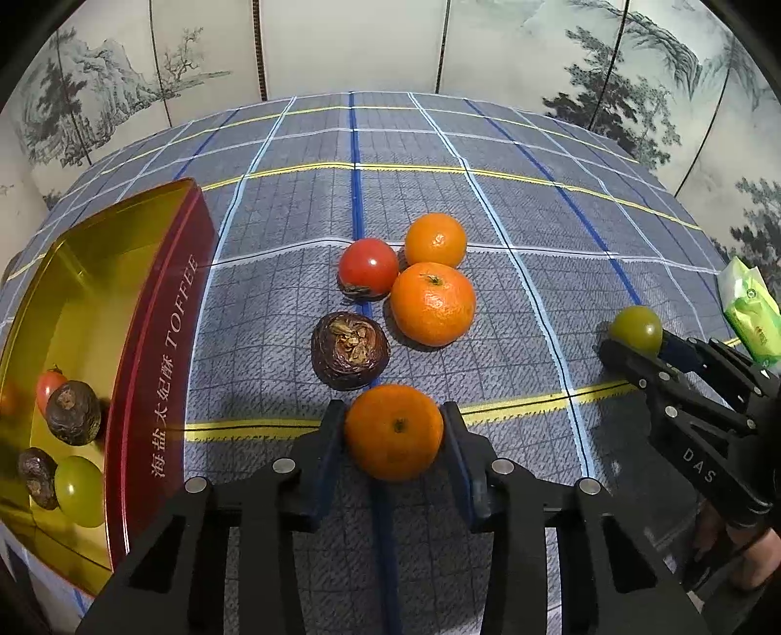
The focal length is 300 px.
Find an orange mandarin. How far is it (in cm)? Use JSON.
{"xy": [394, 432], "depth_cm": 9.5}
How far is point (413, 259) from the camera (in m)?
0.152
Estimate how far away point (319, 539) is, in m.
0.094
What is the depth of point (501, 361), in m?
0.144
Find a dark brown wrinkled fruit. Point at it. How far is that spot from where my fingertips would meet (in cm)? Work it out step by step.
Where the fingertips would meet: at (390, 408), depth ≈ 13.1 cm
Dark brown wrinkled fruit: at (350, 350), depth ≈ 12.1 cm
Forward = object depth − fingertip depth = 12.1 − 13.1 = -1.0 cm
Right of the fingertips ≈ -1.6 cm
Down from the fingertips ≈ -2.6 cm
Straight-line distance = √(forward² + right² + down²) = √((-1.0)² + (-1.6)² + (-2.6)²) = 3.2 cm
